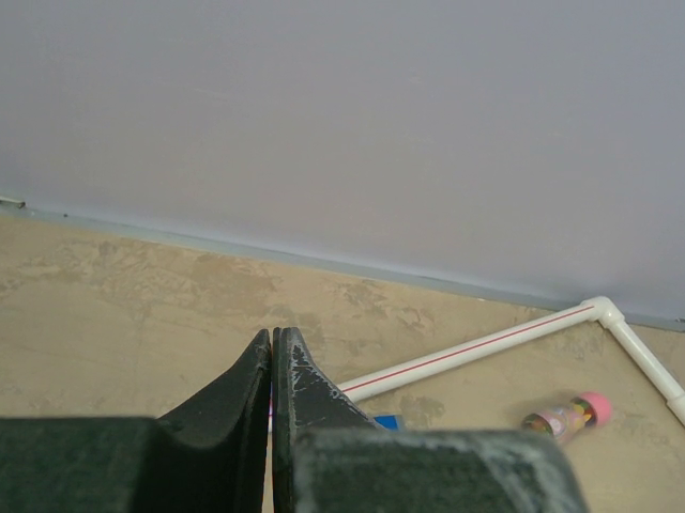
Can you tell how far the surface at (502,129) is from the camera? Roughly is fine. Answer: 50 cm
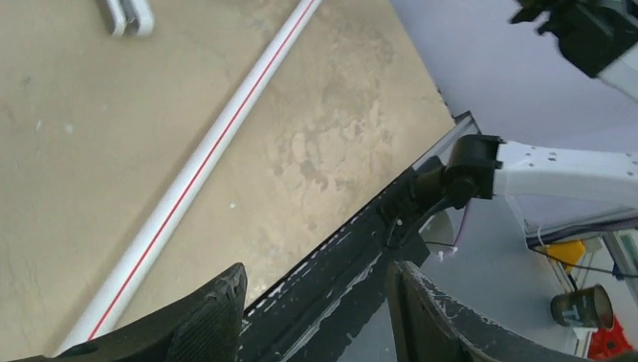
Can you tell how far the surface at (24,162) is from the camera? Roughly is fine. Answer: 35 cm
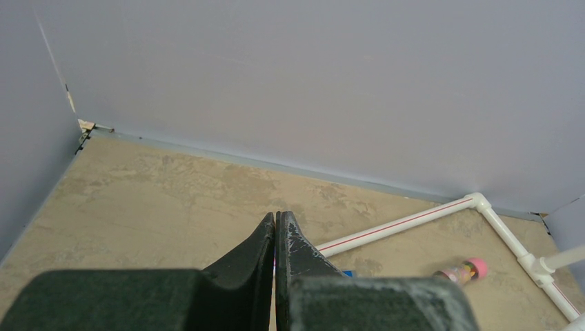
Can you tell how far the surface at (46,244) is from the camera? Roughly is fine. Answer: 44 cm
